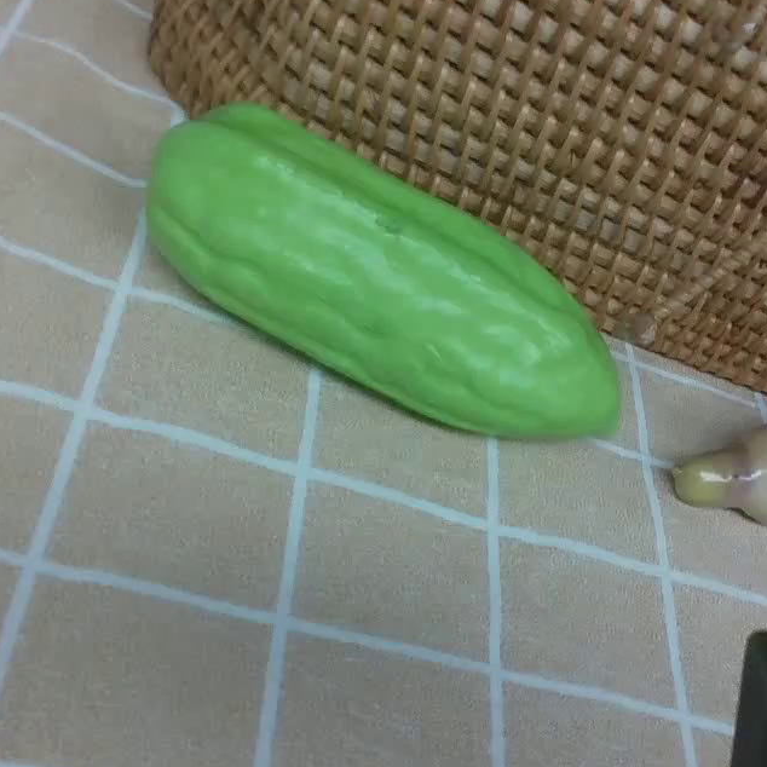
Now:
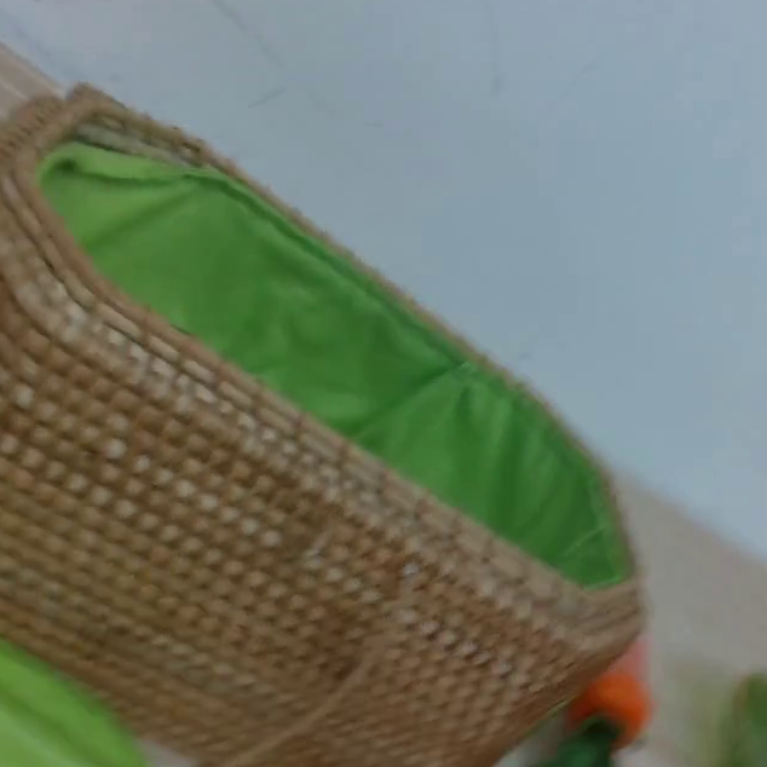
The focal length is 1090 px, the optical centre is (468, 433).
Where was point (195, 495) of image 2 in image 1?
out of view
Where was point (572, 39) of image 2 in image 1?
out of view
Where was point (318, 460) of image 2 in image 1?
out of view
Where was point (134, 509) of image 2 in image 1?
[529, 15]
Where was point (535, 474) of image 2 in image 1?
out of view
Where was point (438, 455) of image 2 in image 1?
out of view
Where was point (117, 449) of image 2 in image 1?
out of view
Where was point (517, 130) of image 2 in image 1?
out of view
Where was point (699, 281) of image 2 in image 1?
out of view
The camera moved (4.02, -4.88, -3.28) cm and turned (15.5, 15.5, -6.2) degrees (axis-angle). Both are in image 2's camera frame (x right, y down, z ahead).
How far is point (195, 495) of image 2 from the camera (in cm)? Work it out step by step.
Match in image 1: out of view, so can't triangulate
Depth by eye ≈ 29.6 cm
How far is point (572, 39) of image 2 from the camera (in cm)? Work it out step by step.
Match in image 1: out of view, so can't triangulate
Depth by eye ≈ 71.4 cm
